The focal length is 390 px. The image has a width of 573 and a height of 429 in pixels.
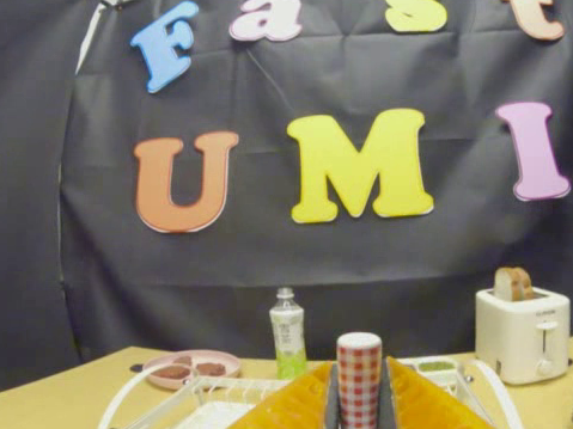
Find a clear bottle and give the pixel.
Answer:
(288,332)

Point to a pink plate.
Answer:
[193,367]

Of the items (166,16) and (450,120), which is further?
(166,16)

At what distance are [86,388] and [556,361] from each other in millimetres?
855

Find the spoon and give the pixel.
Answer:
(358, 409)

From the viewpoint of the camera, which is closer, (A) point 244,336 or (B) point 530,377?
(B) point 530,377

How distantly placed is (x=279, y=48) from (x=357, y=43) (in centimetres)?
22.5

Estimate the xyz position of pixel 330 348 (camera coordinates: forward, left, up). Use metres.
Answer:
(0.898, -0.098, -0.379)

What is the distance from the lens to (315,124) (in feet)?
3.225

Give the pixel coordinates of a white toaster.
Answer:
(524, 332)

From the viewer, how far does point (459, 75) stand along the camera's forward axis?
0.935 meters

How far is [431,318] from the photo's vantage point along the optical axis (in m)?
0.857

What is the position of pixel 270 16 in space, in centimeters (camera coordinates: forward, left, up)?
(103.7, 7.8, 69.2)

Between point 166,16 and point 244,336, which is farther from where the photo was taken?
point 166,16

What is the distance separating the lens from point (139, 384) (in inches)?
26.04

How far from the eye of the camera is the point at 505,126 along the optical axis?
886mm

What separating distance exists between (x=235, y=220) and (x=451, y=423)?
3.007 ft

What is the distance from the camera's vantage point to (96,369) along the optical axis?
0.741 m

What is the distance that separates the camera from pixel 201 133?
1.020m

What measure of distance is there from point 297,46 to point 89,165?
722 mm

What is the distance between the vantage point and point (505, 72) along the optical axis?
90.4cm
